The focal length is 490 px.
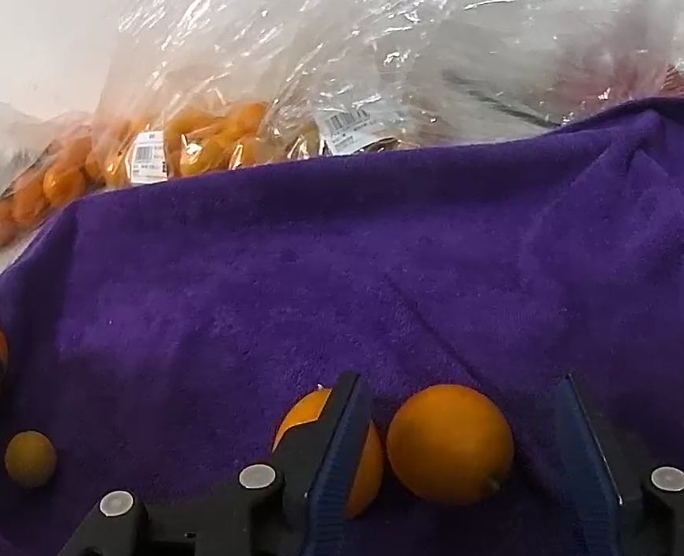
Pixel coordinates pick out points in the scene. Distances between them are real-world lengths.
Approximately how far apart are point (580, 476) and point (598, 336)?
0.080m

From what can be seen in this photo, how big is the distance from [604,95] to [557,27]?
0.157 feet

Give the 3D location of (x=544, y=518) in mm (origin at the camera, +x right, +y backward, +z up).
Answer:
(52, -115, -68)

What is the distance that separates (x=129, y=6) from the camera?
0.288 m

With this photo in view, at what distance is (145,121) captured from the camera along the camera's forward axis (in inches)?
13.27

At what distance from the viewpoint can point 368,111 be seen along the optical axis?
0.816 feet

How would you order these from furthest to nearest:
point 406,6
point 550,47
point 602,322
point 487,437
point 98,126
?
point 98,126, point 406,6, point 550,47, point 602,322, point 487,437

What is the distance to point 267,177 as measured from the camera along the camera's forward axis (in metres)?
0.238

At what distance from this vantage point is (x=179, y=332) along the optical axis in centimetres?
21.4

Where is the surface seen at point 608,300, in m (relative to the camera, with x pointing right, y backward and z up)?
(0.091, -0.151, -0.008)

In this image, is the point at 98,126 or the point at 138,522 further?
the point at 98,126

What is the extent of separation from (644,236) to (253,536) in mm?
153

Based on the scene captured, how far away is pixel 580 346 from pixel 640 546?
100 mm

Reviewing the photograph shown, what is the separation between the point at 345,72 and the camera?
0.246 m

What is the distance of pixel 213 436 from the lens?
0.168 metres

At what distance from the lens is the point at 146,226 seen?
0.853 feet

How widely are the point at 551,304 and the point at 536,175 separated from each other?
66 millimetres

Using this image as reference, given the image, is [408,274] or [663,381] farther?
[408,274]

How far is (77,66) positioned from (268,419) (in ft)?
1.341

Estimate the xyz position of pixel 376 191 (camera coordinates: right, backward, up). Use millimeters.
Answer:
(16, -224, 40)

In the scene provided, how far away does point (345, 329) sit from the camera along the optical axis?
0.189 metres

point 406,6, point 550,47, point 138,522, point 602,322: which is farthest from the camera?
point 406,6

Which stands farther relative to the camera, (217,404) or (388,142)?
(388,142)
